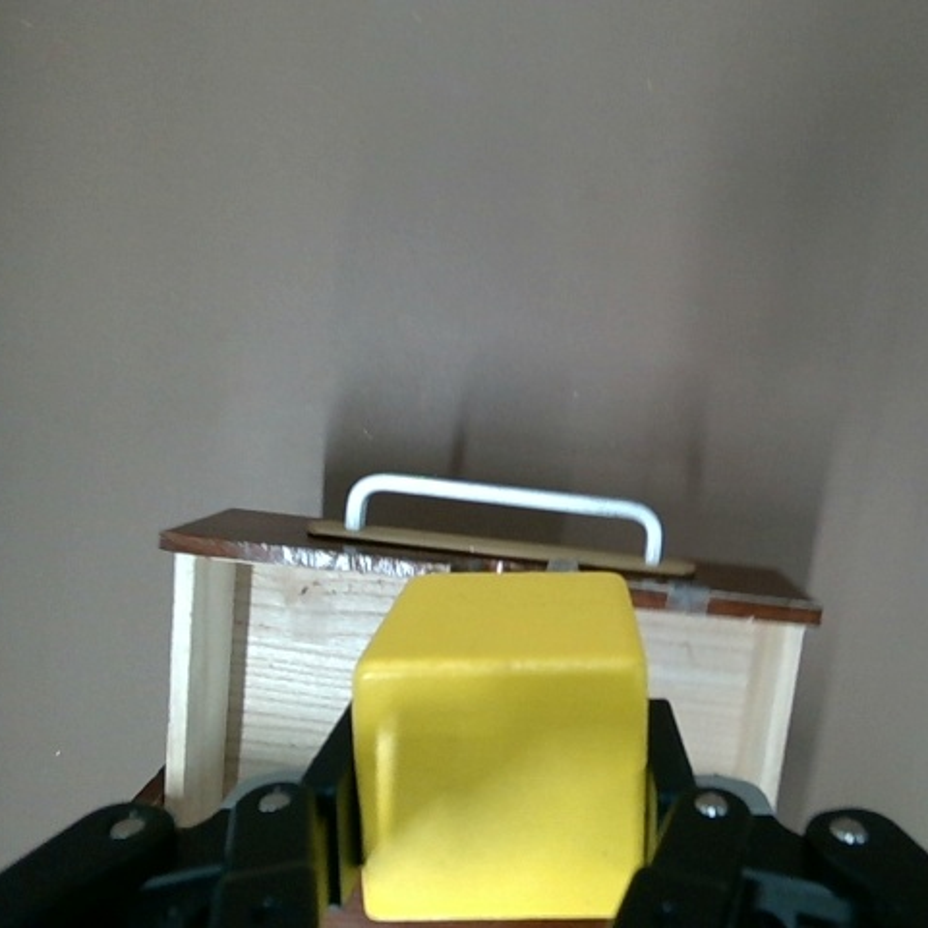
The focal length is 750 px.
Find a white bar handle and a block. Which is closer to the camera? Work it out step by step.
White bar handle: pixel (550, 501), depth ≈ 39.9 cm
Block: pixel (497, 700), depth ≈ 12.5 cm
Comparison: 12.5 < 39.9
Closer to the camera: block
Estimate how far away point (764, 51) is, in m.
0.491
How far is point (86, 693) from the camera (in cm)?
57.8
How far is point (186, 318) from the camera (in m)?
0.527
